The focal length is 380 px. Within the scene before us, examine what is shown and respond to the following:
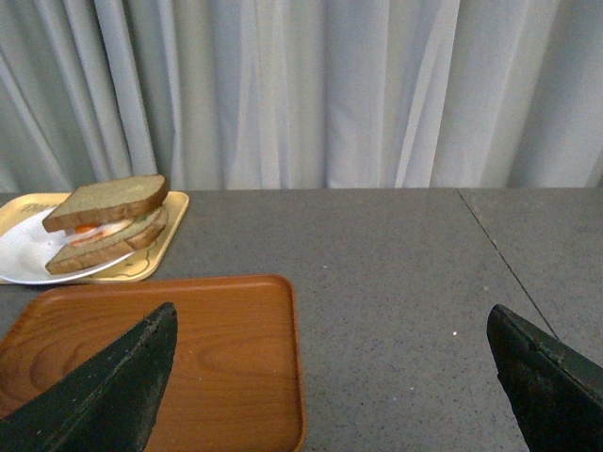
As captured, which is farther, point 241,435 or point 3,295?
point 3,295

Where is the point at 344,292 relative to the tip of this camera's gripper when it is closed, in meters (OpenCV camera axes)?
(0.044, 0.053, 0.356)

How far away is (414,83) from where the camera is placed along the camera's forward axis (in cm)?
55.5

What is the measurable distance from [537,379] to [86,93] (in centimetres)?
68.2

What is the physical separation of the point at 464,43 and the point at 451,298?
366mm

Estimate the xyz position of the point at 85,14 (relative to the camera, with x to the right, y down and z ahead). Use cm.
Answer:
(-30.0, -29.9, 51.4)

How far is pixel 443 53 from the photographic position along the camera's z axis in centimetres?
52.6

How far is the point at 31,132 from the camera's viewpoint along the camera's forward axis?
0.619 metres

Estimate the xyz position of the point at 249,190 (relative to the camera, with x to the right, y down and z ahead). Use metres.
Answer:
(-0.095, -0.072, 0.681)

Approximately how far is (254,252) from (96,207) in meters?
0.209

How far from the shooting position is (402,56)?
1.779 feet

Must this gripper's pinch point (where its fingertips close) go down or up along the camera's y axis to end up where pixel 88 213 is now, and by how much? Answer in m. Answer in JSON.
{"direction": "up", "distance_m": 0.044}

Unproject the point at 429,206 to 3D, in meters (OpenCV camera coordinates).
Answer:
(0.212, -0.040, 0.624)

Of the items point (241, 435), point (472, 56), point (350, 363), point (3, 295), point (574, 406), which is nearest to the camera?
point (574, 406)

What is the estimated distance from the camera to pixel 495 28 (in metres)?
0.517

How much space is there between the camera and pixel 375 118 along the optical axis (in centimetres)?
58.5

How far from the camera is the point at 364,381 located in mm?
354

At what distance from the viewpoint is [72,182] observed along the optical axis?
27.08 inches

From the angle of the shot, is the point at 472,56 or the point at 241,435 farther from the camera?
the point at 472,56

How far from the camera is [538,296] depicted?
450 millimetres

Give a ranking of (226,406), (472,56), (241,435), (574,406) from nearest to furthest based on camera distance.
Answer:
1. (574,406)
2. (241,435)
3. (226,406)
4. (472,56)

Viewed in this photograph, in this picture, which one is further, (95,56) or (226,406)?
(95,56)

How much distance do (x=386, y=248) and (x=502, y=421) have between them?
25.7cm

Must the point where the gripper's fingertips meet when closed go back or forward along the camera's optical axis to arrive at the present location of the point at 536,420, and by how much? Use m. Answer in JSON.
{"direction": "back", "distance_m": 0.019}

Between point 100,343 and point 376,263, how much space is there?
1.115 ft

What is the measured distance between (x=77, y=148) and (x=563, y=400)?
2.468ft

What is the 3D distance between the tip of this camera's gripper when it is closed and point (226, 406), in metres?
0.280
